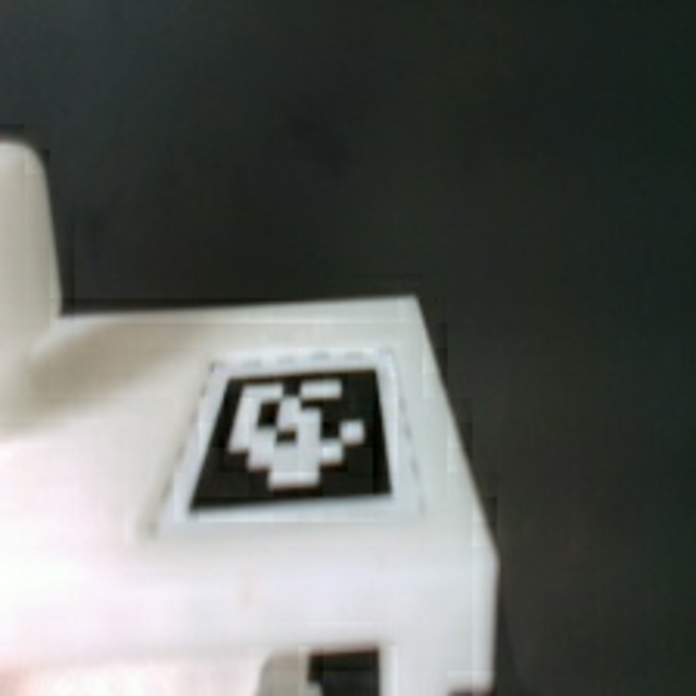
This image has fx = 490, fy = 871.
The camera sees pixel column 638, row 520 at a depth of 15.9 cm.
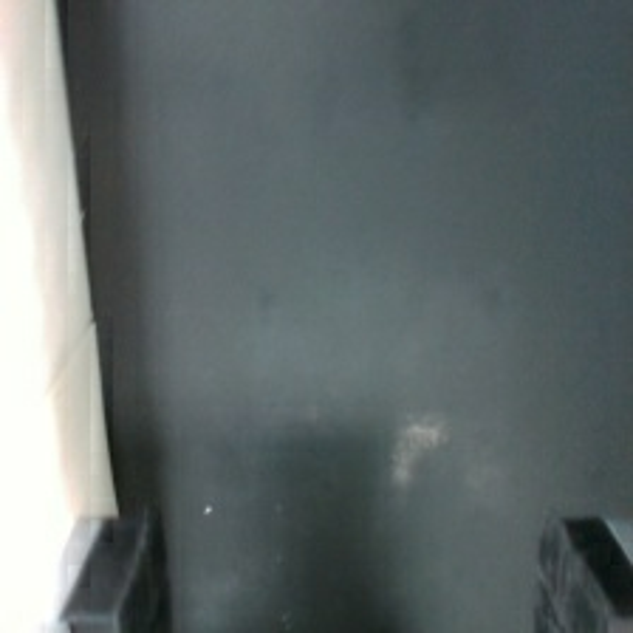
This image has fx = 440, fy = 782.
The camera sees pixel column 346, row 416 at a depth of 14.3 cm.
